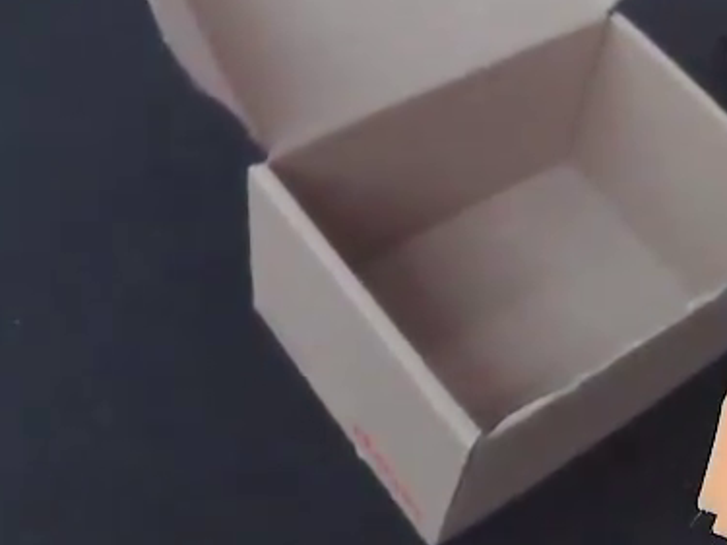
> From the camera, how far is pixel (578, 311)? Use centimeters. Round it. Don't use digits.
Forty-four centimetres.
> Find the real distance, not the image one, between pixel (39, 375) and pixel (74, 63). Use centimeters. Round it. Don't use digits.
Eighteen centimetres.
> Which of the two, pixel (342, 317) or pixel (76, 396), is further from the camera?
Pixel (76, 396).
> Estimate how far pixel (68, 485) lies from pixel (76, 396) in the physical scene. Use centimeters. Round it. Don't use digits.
Four centimetres.
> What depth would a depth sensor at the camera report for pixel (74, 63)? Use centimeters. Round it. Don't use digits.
Fifty-one centimetres.
